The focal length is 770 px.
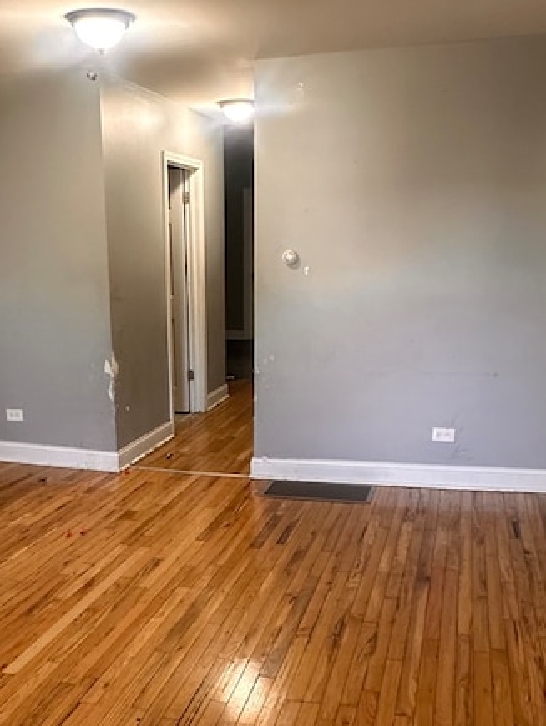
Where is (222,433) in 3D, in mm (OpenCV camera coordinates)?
(-416, 584, 6221)

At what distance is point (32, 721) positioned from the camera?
7.57 feet

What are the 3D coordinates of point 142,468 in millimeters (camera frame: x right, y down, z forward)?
(-903, 733, 5202)

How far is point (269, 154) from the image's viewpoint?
472cm

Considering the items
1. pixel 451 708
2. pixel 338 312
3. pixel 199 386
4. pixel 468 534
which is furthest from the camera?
pixel 199 386

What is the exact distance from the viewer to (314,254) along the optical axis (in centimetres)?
476

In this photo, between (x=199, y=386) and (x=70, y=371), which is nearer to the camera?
(x=70, y=371)

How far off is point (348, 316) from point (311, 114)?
3.88ft

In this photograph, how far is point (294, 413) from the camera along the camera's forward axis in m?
4.90

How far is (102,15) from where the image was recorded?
11.6 feet

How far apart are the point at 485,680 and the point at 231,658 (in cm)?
89

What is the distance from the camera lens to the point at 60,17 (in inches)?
145

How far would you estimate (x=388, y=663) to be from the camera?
2709mm

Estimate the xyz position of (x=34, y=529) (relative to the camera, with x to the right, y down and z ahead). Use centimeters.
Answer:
(-129, 90, 398)

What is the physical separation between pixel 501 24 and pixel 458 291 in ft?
4.48

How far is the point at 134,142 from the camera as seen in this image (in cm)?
533

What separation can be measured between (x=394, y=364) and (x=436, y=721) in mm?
2628

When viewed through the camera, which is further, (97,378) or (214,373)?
(214,373)

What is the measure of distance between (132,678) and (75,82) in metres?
3.67

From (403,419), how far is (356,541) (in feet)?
3.63

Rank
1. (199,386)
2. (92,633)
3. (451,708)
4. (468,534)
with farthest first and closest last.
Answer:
(199,386) → (468,534) → (92,633) → (451,708)

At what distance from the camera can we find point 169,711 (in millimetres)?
2379

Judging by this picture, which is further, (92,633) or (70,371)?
(70,371)
